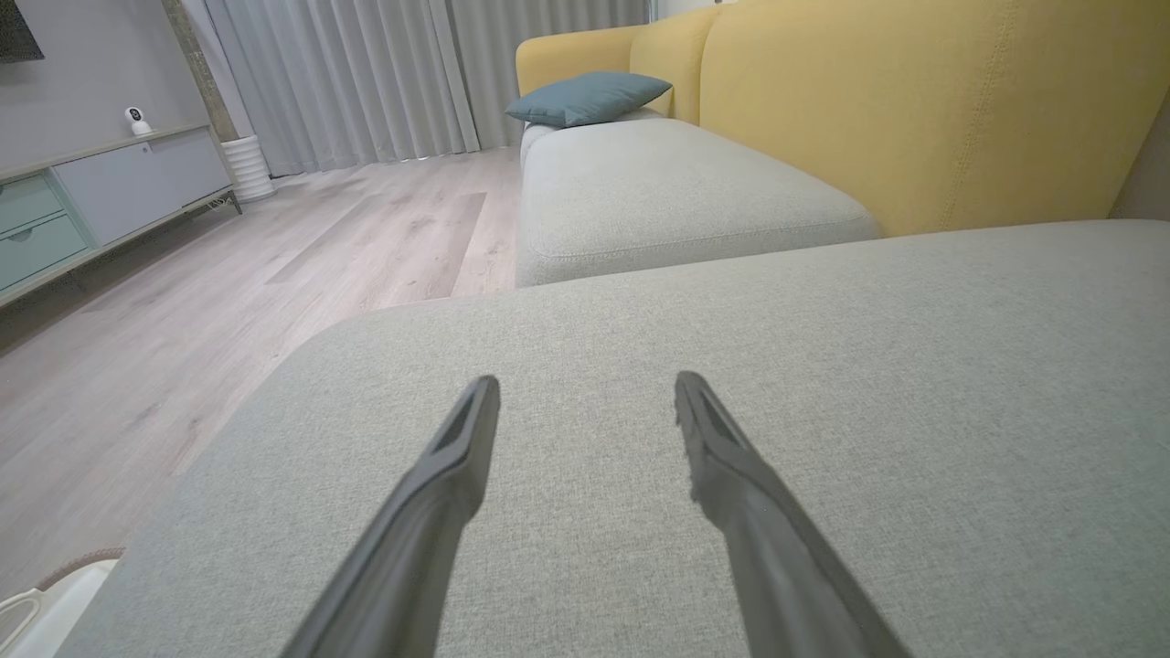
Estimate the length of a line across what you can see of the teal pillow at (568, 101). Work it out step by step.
True size ≈ 65.0 cm
Endpoints: (506, 110), (671, 87)
Size in pixels = √((671 - 506)² + (110 - 87)²) = 167 px
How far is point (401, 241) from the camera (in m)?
1.799
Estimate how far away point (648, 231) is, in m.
0.653
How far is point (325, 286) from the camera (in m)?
1.503
